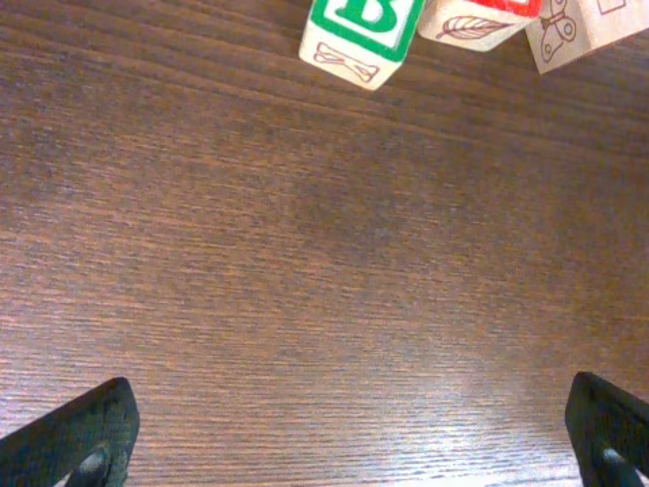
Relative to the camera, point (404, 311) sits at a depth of 16.5 cm.
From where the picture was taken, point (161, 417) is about 15.6 cm away.
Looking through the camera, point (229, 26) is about 14.9 cm away.
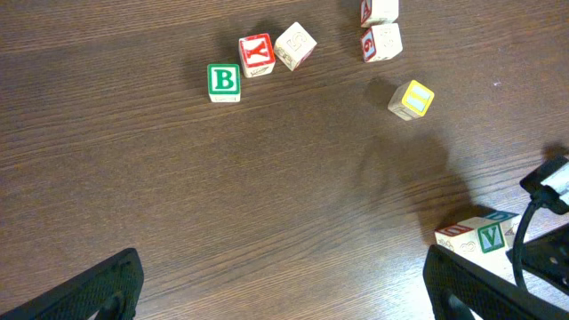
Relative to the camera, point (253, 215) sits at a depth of 30.6 cm.
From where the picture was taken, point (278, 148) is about 31.2 cm away.
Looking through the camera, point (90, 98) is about 28.4 cm away.
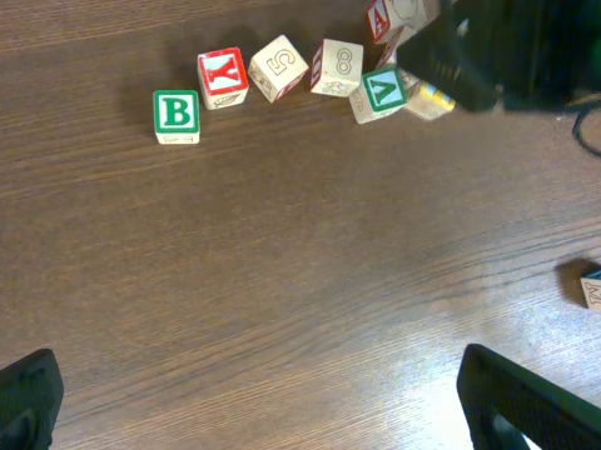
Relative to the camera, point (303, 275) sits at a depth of 31.8 cm.
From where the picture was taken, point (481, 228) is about 35.8 cm away.
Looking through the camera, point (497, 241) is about 36.2 cm away.
